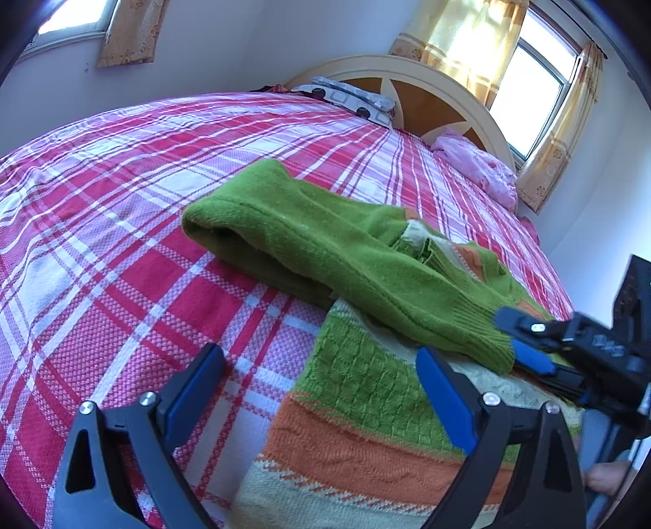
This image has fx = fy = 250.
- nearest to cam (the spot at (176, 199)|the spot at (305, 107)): The spot at (176, 199)
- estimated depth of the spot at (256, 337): 123mm
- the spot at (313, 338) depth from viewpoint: 135mm
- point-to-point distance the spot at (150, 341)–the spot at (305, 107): 912mm
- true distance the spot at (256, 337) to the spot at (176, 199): 139mm
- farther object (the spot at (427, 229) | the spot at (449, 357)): The spot at (427, 229)
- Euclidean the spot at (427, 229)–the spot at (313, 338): 184mm
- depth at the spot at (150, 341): 97mm
